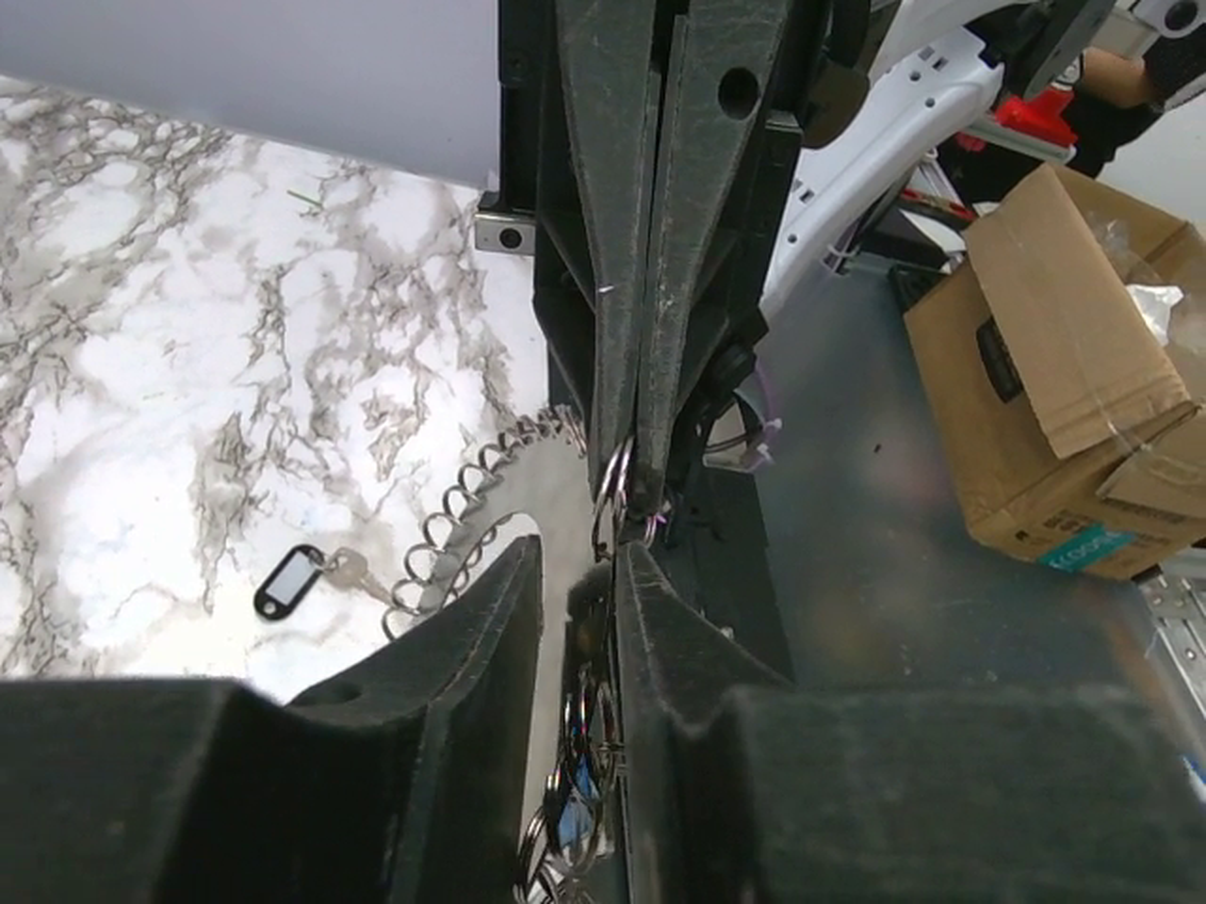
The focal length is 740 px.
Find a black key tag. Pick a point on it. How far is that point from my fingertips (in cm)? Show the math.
Where the fingertips would meet: pixel (576, 554), depth ≈ 14.9 cm
Black key tag: pixel (298, 569), depth ≈ 42.1 cm
Ahead = object depth - fingertip depth = 42.1 - 14.9 = 27.2 cm
Right of the fingertips ≈ -17.1 cm
Down from the fingertips ≈ 4.3 cm
Total distance = √(ahead² + right² + down²) = √(27.2² + (-17.1)² + 4.3²) = 32.4 cm
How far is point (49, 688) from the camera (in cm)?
3.4
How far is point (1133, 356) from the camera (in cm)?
48.9
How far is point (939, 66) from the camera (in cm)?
42.3
